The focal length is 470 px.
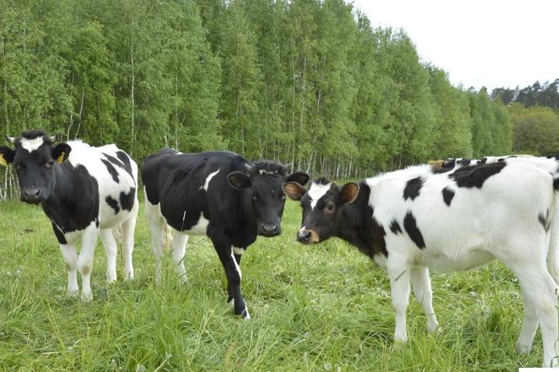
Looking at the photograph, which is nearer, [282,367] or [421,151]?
[282,367]

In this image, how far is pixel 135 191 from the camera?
25.8 feet

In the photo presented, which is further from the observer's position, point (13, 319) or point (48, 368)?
point (13, 319)

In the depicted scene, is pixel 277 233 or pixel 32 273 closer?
pixel 277 233

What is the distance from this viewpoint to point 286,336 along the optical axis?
4506 millimetres

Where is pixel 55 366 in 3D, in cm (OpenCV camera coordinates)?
(-173, 140, 353)

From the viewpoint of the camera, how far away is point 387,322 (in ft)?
16.3

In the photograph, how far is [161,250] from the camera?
7819 millimetres

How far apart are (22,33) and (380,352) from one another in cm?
1847

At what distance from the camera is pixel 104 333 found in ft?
12.6

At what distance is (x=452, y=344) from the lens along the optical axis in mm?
4392

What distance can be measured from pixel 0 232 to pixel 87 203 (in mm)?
6051

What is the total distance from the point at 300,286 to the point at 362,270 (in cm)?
185

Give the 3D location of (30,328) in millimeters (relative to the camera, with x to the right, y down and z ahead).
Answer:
(-2346, 1341, 4324)

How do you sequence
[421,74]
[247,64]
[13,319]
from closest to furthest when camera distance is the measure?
1. [13,319]
2. [247,64]
3. [421,74]

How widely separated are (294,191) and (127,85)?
770 inches

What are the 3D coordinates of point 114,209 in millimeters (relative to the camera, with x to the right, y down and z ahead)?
(-2576, 364, 7254)

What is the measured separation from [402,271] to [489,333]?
3.19 feet

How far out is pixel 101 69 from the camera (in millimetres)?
20908

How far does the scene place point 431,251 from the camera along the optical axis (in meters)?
4.54

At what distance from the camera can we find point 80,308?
16.2 ft

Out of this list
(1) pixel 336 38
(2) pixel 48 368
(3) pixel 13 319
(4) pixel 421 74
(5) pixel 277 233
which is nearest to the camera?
(2) pixel 48 368

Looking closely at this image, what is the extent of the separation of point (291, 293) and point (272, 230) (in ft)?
2.71
